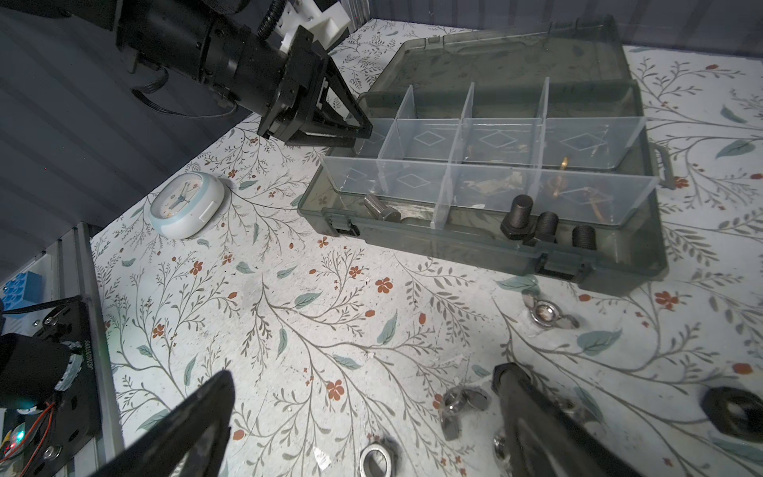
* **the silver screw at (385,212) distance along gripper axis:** 20.2 cm
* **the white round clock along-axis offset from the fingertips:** 28.5 cm
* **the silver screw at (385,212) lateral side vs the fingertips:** right
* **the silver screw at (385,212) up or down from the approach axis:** down
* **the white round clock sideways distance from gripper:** 25.5 cm left
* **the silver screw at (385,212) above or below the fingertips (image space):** above
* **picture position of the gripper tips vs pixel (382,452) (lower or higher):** higher
